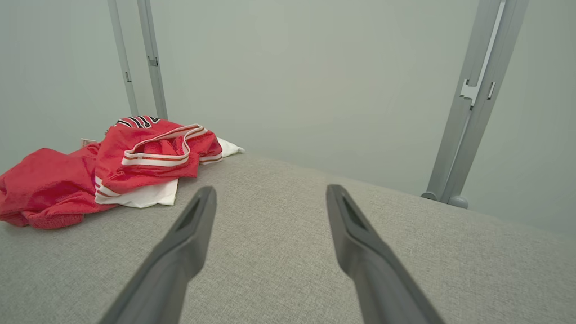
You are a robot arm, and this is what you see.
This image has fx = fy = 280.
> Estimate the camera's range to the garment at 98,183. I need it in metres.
I'd estimate 0.335 m.
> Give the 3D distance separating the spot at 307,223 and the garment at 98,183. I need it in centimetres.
Close to 27.3 cm.
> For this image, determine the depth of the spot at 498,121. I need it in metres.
Depth: 0.578 m.
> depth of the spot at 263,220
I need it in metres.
Estimated at 0.338 m.
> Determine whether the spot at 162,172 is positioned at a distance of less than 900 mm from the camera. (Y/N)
Y.
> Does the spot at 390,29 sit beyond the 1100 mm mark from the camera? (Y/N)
N.
